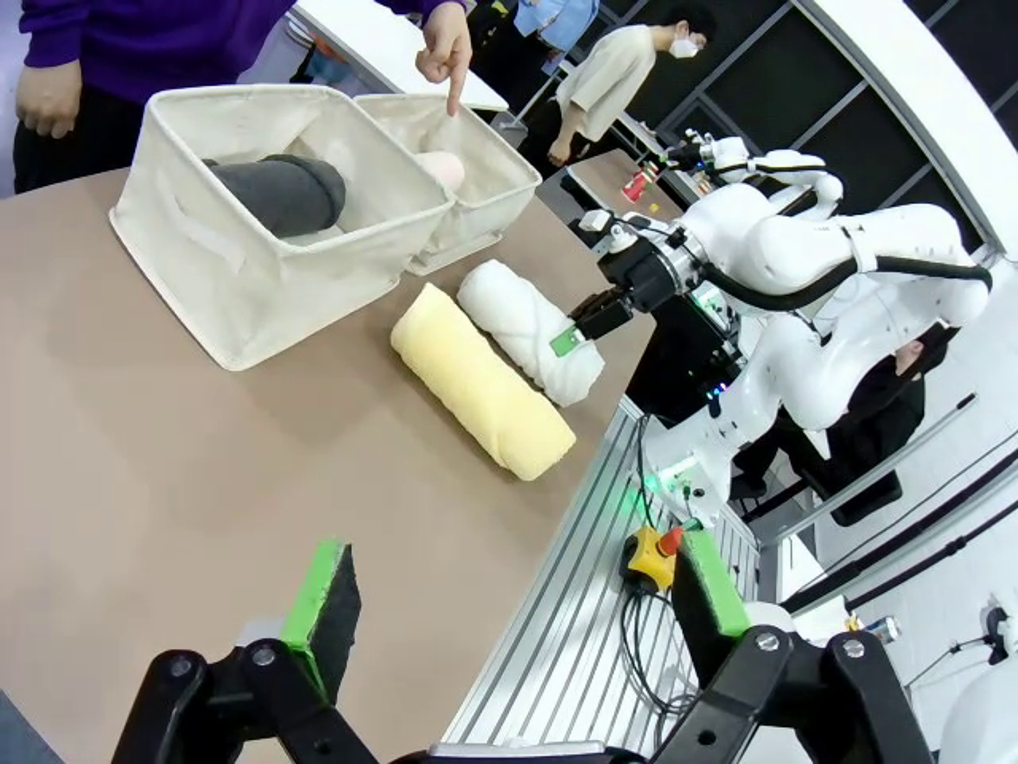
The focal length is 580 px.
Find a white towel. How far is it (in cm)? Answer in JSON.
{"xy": [525, 327], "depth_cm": 69.8}
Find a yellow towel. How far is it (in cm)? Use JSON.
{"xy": [477, 379], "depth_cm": 56.1}
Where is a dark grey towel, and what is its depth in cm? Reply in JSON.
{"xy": [285, 188], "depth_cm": 51.5}
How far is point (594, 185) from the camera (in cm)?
206.6
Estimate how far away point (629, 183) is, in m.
2.323
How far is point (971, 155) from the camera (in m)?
2.888
